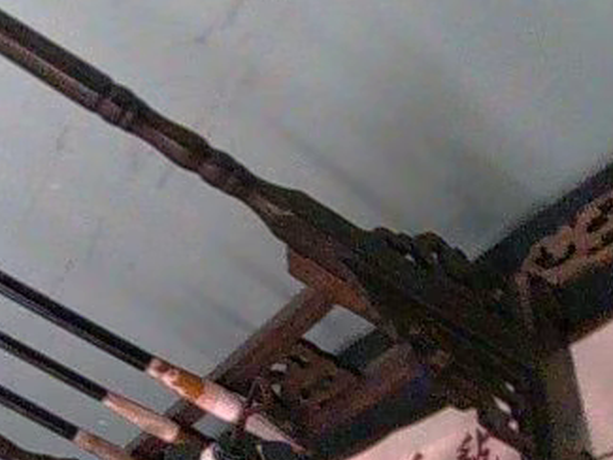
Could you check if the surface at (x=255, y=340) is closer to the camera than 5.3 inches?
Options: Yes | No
No

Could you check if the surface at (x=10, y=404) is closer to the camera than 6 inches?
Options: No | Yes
No

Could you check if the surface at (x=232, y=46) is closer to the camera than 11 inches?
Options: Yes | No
No

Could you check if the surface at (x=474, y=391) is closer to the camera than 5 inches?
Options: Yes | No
No

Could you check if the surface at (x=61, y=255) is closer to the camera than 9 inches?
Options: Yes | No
No

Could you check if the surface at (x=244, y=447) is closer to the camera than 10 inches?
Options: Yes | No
Yes

